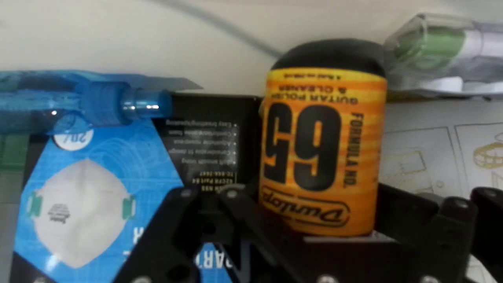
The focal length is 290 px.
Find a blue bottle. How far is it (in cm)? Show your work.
Position in the image: (55, 101)
Opposite edges: (86, 72), (86, 131)
Span in the image = 131 − 72 = 59 px
Actual span ≈ 3.0 cm
Depth = focal length × actual span ÷ span in the image = 290 × 3.0 ÷ 59 = 14.7 cm
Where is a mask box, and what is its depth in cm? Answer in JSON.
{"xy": [103, 172], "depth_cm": 17.4}
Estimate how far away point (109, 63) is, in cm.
13.3
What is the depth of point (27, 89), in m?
0.136
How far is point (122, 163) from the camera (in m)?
0.174
